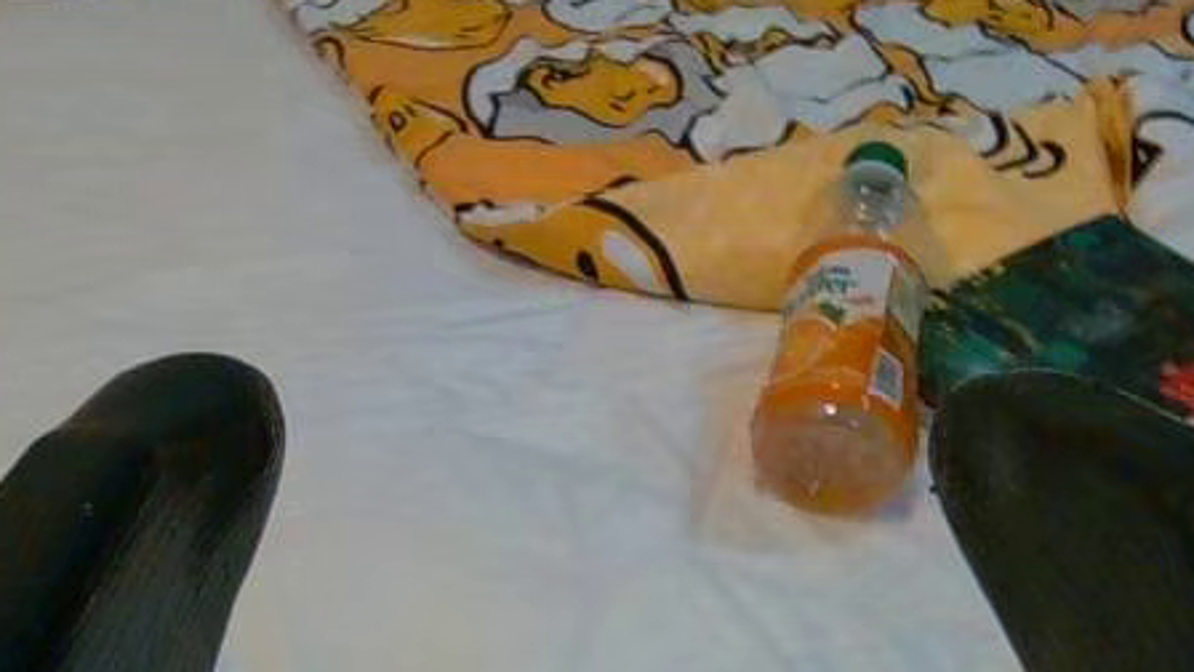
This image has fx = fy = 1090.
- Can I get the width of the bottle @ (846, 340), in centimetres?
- about 4.9 cm
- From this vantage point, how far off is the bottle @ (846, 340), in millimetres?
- about 370 mm
